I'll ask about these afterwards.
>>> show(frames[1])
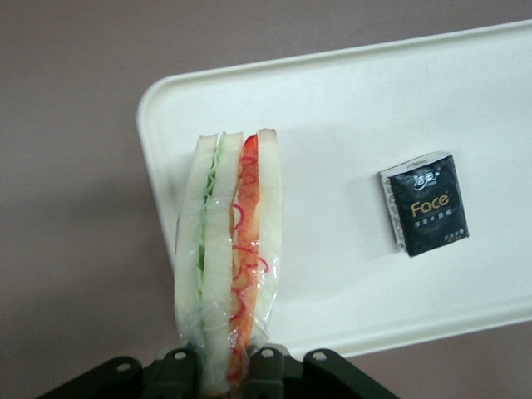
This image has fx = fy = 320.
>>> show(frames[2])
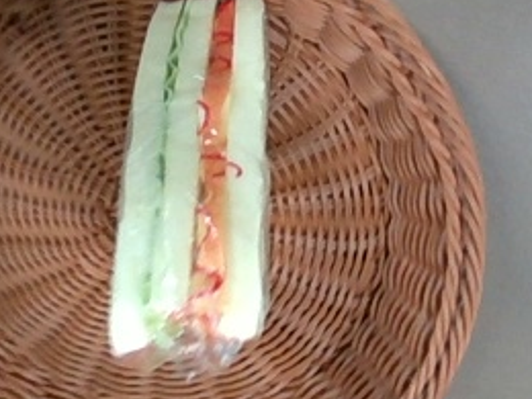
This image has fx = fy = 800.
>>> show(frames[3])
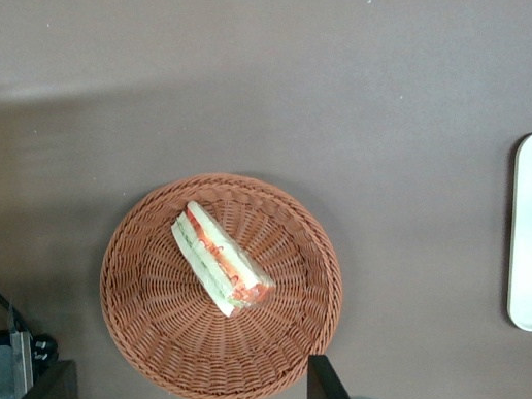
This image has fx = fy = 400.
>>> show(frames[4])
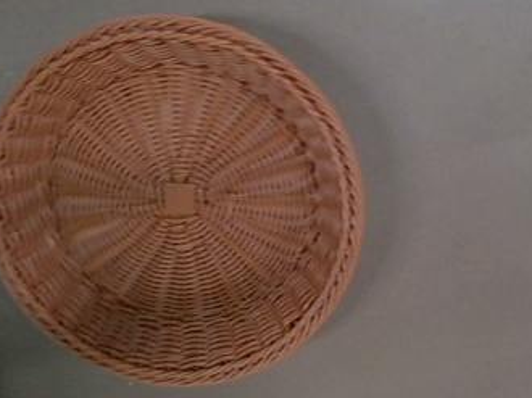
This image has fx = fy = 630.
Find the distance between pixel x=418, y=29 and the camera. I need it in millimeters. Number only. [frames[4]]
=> 491
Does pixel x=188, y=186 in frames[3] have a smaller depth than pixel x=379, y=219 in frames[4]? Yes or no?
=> Yes.
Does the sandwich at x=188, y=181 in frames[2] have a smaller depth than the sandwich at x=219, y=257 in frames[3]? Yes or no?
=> Yes.
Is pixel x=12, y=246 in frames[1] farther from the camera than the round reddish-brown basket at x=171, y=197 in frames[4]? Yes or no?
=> No.
